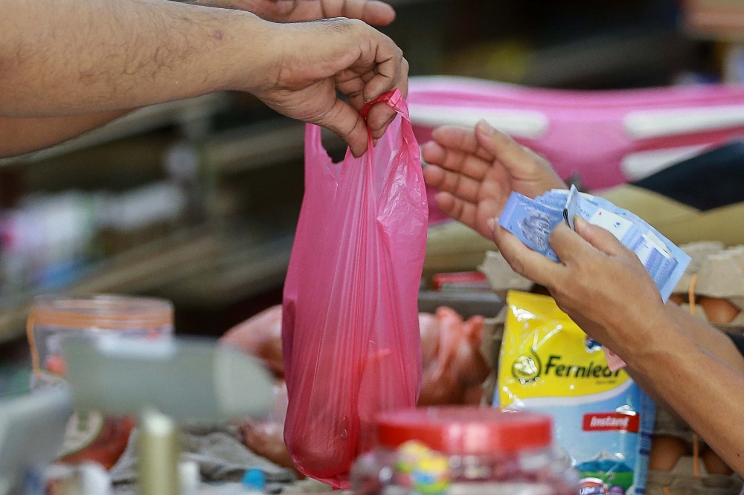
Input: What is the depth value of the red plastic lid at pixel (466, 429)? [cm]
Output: 61.9 cm
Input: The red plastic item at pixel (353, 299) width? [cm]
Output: 9.0 cm
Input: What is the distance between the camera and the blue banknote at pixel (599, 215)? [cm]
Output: 85.9 cm
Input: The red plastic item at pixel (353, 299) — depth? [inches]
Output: 33.5 in
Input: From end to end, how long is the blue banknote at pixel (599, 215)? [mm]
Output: 128 mm
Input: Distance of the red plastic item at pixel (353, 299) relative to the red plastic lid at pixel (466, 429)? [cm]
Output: 24.4 cm
